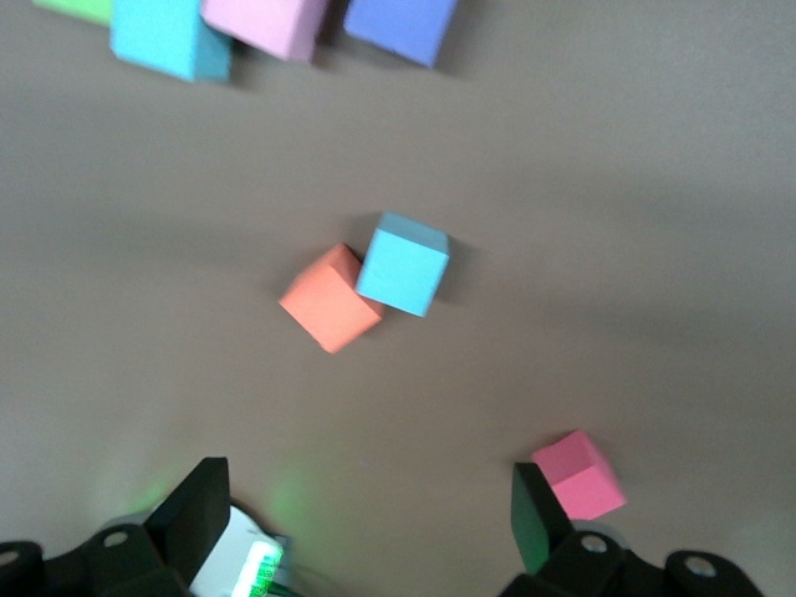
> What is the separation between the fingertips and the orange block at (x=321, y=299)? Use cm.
roughly 25.8 cm
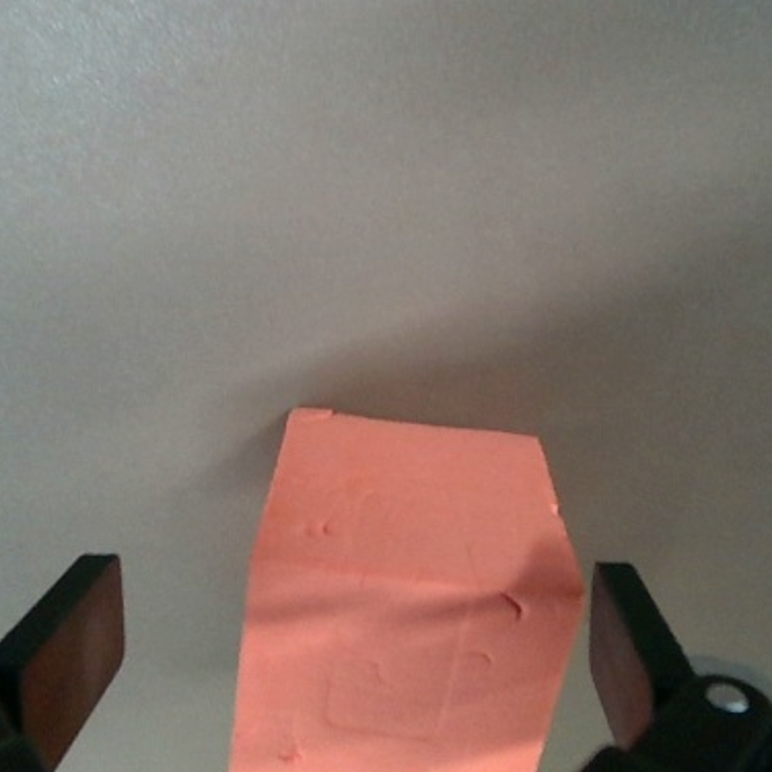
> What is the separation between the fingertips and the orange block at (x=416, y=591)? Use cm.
roughly 2.8 cm
